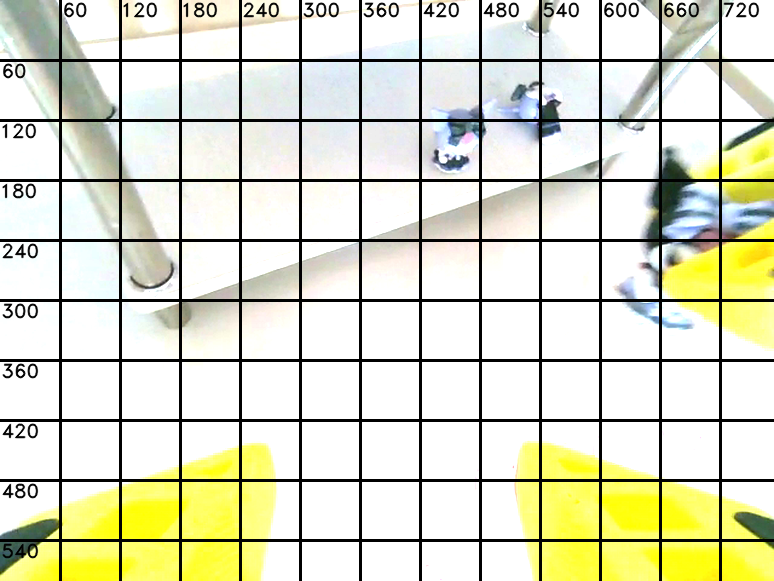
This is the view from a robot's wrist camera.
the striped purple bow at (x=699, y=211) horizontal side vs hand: right
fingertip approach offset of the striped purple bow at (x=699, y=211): 0.083 metres
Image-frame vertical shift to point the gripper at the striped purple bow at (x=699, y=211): up
